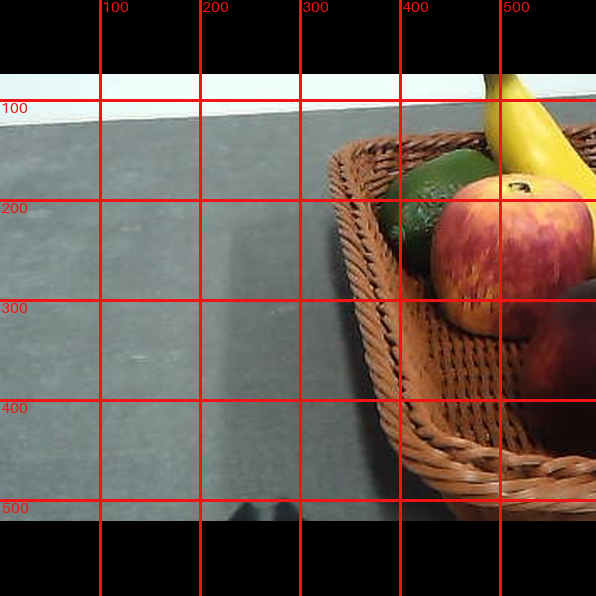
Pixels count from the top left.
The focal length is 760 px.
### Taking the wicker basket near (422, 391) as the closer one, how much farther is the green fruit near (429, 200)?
13.5 cm

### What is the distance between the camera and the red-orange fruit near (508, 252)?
32.2 cm

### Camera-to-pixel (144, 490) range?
28.9 cm

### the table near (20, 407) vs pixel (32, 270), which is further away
Pixel (32, 270)

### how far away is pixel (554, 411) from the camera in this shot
27.5 cm

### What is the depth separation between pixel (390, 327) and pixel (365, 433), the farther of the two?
4.4 cm

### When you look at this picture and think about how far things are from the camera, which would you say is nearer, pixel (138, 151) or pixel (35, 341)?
Pixel (35, 341)

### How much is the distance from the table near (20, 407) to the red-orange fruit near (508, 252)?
22.2 cm

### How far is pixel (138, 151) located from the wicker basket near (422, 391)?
45.2 cm

